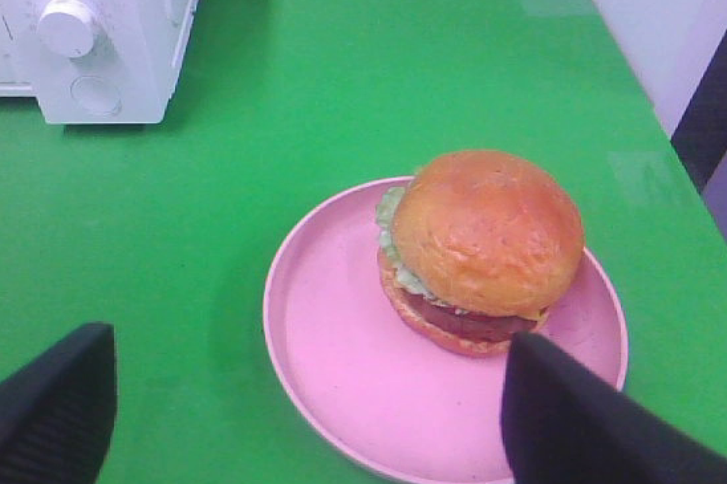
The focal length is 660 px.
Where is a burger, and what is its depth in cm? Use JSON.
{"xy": [482, 242], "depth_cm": 33.2}
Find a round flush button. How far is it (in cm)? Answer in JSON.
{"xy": [98, 96], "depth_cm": 49.9}
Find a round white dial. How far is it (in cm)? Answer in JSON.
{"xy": [69, 29], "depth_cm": 44.0}
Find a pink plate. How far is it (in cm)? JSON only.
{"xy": [409, 407], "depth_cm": 37.1}
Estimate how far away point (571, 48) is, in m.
0.608
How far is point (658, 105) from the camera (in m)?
0.579
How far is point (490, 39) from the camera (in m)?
0.619
